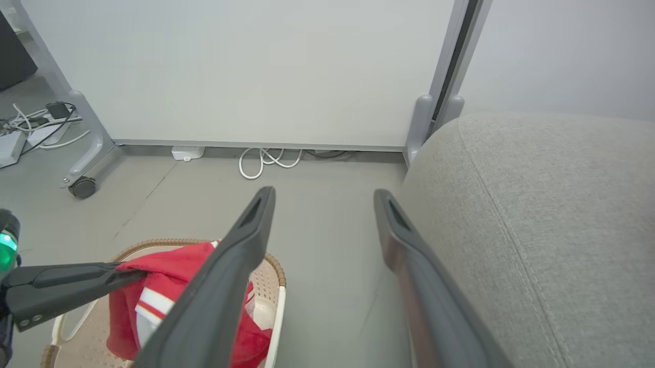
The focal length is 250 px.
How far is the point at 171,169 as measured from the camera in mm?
787

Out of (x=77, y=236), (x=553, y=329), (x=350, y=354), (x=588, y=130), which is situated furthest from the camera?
(x=77, y=236)

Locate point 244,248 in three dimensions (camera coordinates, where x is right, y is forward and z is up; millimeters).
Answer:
(-25, 77, -21)

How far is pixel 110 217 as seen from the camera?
25.41 inches

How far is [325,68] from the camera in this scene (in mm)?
596

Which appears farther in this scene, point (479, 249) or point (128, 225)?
point (128, 225)

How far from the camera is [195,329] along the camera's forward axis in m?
0.055

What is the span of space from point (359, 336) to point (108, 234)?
2.108 ft

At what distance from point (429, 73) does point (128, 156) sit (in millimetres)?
962

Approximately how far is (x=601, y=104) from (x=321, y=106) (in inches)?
28.48

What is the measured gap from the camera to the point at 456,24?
20.43 inches

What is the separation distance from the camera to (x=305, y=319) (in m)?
0.473

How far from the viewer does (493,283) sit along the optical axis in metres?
0.203

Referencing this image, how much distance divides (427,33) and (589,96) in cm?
46.0

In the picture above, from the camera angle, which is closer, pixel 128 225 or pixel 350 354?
pixel 350 354

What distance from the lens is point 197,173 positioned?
2.536ft

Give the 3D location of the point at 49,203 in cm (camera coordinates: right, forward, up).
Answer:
(-79.8, 68.4, -6.4)

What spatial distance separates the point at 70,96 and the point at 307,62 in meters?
0.678

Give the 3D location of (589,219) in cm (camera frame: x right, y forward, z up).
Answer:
(22.1, 19.8, -3.2)

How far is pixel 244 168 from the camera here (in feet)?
2.578

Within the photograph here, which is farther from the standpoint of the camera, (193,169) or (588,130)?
(193,169)

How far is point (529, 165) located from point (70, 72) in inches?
39.43

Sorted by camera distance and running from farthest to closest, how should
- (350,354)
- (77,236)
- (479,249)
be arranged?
1. (77,236)
2. (350,354)
3. (479,249)
